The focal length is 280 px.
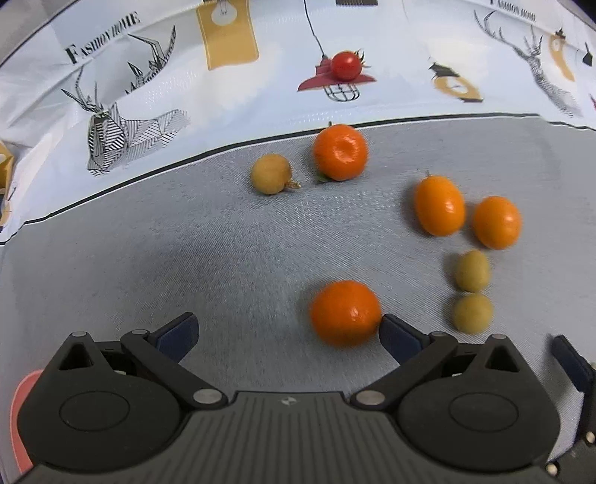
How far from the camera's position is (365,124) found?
219mm

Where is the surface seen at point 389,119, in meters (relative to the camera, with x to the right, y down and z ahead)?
(0.088, -0.116, 0.219)

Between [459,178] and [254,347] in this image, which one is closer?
[254,347]

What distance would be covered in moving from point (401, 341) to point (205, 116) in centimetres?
24.7

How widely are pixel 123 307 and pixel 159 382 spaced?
143 mm

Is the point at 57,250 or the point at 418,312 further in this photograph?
the point at 57,250

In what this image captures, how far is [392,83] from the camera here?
235mm

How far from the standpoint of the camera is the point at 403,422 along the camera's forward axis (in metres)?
0.049

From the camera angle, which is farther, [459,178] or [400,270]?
[459,178]

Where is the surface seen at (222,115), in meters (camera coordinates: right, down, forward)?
(-0.066, -0.125, 0.234)

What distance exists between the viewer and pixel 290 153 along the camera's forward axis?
0.212 metres

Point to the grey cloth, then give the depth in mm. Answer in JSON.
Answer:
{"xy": [186, 260], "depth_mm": 187}

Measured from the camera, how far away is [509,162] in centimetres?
19.3

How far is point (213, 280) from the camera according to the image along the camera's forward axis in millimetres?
180

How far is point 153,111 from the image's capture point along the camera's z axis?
0.802 feet

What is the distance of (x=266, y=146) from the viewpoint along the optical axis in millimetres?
217

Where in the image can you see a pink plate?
[16,406]

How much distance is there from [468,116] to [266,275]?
24.8 cm

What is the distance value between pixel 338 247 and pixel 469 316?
98 millimetres
